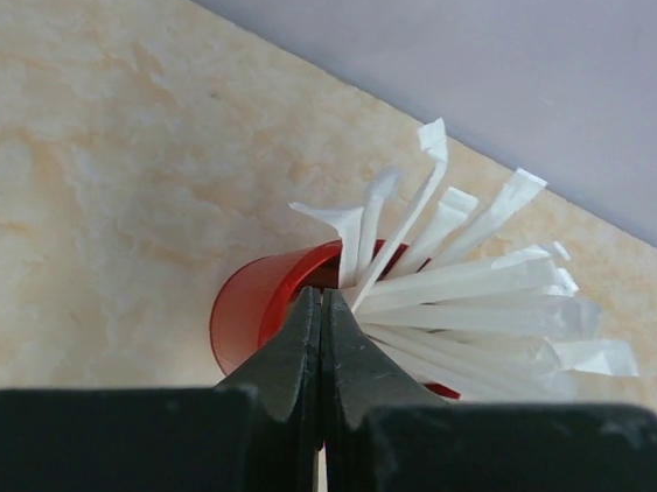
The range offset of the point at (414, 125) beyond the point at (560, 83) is 8.7 cm.
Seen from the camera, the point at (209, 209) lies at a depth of 36.4 cm.
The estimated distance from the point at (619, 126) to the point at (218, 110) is 30.4 cm.
